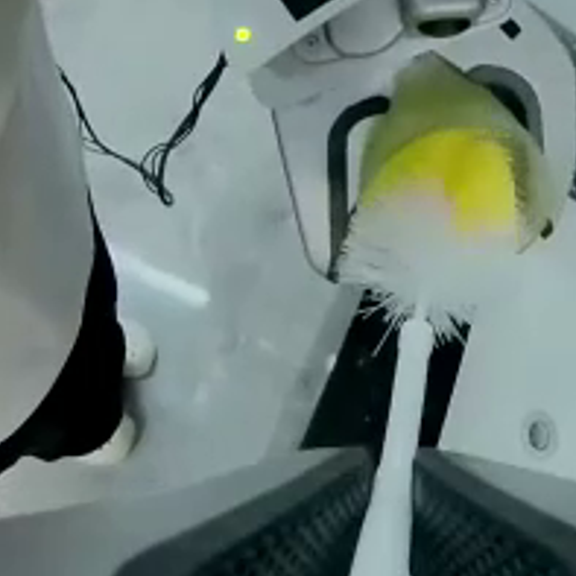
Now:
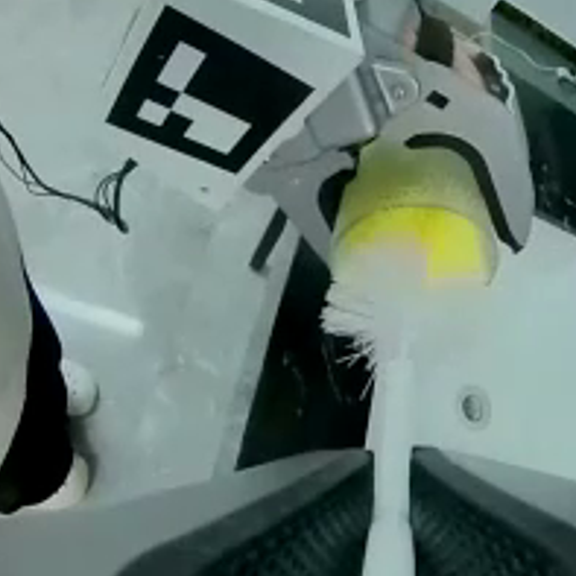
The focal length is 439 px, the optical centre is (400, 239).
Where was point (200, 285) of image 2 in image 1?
[270, 268]
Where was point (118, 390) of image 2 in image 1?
[175, 354]
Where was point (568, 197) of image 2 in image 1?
out of view
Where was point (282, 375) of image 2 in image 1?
[352, 376]
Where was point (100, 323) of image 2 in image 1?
[167, 289]
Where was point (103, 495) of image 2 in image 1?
[146, 459]
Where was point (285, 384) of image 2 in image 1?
[354, 385]
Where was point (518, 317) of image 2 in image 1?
out of view
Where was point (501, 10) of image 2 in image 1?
out of view
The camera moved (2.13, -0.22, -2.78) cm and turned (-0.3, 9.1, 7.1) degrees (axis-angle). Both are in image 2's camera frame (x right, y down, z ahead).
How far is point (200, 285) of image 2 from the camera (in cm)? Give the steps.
Match in image 1: (270, 268)
Lens distortion: too large to triangulate
Depth by eye ≈ 113.7 cm
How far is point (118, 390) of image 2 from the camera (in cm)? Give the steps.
Match in image 1: (175, 354)
Lens distortion: too large to triangulate
Depth by eye ≈ 93.6 cm
